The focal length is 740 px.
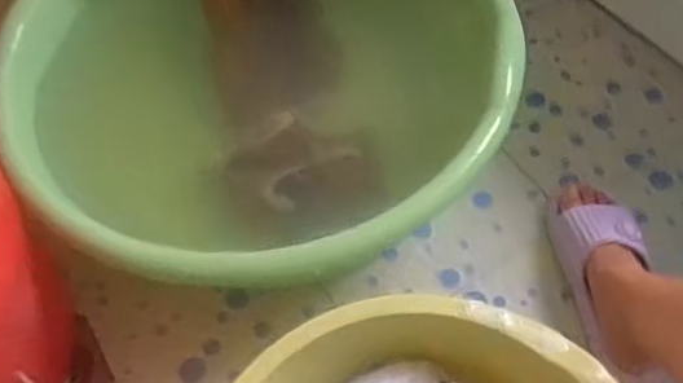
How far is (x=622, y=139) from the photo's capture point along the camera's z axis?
977 millimetres

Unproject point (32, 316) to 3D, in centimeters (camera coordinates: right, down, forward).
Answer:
(-29.2, 11.8, 73.5)

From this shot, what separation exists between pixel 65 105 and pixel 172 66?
140 millimetres

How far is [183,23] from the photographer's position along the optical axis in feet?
3.130

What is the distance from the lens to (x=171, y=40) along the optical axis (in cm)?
94.8

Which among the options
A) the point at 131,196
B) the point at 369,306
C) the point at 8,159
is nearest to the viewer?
the point at 369,306

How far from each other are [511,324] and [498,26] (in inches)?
13.58

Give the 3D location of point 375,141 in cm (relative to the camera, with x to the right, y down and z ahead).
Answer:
(4.2, -6.0, 88.9)

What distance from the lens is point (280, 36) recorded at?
0.944 metres

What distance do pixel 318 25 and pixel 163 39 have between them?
0.195 metres

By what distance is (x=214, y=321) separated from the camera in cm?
87.9

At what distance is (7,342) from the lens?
71.0cm

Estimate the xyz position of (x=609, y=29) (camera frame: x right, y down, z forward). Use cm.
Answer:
(38.3, -23.2, 102.7)

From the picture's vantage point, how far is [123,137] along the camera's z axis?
90.5 cm

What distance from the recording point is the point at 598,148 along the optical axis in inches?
37.20

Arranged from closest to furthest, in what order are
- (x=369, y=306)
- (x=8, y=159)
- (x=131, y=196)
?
(x=369, y=306) < (x=8, y=159) < (x=131, y=196)

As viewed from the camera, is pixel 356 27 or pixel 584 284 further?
pixel 356 27

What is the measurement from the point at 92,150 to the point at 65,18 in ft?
0.520

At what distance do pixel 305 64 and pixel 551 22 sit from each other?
1.221 ft

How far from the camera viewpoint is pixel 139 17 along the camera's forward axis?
0.932m

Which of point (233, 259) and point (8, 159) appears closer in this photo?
point (233, 259)

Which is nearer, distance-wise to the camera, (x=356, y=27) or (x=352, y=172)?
(x=352, y=172)

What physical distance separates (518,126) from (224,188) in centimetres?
39.3
